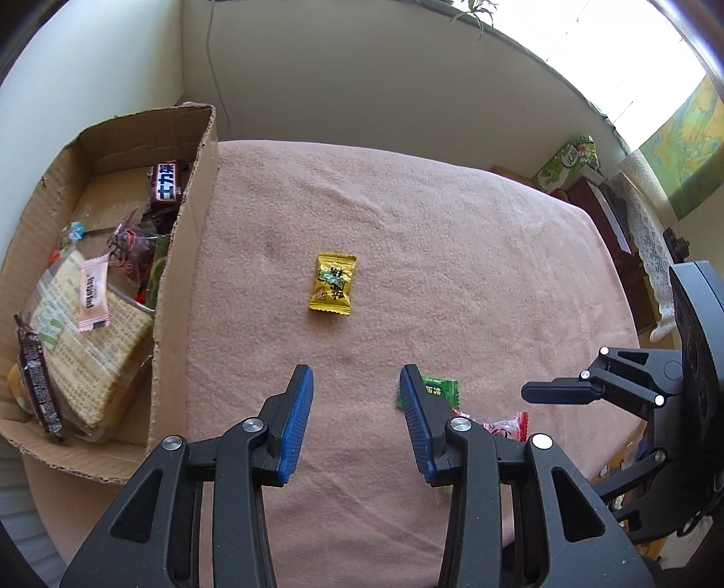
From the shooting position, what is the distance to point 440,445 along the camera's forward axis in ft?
0.23

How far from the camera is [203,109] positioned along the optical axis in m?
0.16

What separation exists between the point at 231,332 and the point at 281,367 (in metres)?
0.04

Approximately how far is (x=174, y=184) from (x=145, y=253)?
0.06 meters

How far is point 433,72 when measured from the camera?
0.45m

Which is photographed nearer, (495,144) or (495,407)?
(495,407)

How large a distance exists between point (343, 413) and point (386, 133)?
2.268 feet

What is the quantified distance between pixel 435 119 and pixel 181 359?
2.432ft

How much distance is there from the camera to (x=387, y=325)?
0.656 ft

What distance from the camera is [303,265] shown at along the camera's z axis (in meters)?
0.20

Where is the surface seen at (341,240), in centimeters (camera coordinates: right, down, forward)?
(-1.1, -5.0, 21.6)

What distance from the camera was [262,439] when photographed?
2.96 inches

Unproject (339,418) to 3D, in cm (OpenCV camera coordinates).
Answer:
(-1.1, 7.4, 16.7)

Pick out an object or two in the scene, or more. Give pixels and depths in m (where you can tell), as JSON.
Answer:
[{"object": "dark chocolate bar", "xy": [167, 181], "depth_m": 0.159}, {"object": "open brown cardboard box", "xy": [180, 253], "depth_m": 0.133}, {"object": "pink sachet", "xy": [92, 294]}, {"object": "small yellow foil candy packet", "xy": [333, 283], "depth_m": 0.192}]

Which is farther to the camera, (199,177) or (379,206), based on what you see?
(379,206)

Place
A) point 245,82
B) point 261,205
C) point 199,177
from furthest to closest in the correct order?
1. point 245,82
2. point 261,205
3. point 199,177

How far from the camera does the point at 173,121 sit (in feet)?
0.53

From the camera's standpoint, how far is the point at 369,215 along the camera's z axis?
232 mm
